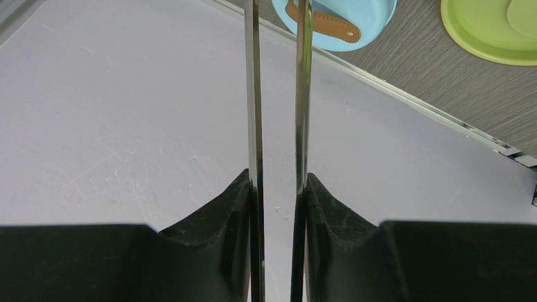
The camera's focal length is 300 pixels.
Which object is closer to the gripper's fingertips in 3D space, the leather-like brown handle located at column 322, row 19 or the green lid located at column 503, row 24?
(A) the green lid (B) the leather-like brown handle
(B)
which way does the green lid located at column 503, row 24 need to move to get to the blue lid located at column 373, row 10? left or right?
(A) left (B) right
(A)
